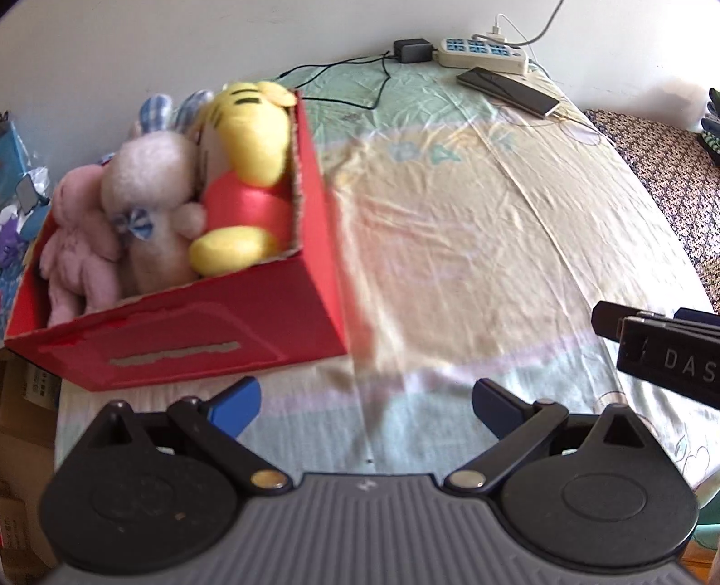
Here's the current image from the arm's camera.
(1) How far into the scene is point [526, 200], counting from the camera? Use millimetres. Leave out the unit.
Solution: 319
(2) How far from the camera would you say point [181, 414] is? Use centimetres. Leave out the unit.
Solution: 8.2
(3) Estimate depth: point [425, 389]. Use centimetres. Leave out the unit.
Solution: 23.9
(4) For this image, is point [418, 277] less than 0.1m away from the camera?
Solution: no
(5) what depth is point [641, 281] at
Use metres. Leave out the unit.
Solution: 0.251
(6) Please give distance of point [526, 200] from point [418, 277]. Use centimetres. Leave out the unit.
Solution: 15.5
